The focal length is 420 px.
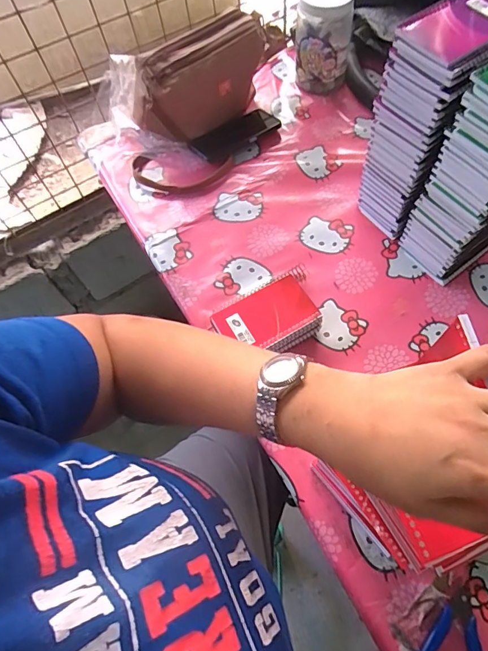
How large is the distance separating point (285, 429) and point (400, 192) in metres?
0.477

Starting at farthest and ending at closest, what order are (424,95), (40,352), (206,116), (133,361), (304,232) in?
(206,116)
(304,232)
(424,95)
(133,361)
(40,352)

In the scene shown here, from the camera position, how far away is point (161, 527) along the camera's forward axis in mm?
251

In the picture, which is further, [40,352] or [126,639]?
[40,352]

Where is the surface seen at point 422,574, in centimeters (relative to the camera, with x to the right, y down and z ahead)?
(20.2, 27.9, 46.2)

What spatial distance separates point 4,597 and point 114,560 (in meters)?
0.054

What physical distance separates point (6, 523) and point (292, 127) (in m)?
0.800

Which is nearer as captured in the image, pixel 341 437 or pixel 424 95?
pixel 341 437

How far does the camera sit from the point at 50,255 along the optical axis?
973 millimetres

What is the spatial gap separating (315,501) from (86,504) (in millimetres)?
351

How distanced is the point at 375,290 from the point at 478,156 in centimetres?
23.3

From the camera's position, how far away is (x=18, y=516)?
7.84 inches

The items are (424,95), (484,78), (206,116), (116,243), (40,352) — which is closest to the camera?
(40,352)

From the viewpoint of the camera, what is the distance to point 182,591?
0.234 m

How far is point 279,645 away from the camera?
260 mm

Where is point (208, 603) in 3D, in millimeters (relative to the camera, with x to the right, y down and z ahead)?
(-19, 156, 240)

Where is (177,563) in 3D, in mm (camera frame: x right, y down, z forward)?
(-36, 134, 242)

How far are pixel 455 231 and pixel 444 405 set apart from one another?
1.316 ft

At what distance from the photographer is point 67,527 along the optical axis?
8.50 inches

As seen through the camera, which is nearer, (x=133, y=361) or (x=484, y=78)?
(x=133, y=361)

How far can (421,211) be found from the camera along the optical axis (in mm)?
575

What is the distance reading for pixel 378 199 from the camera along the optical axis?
2.149 feet

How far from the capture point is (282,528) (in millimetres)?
1115
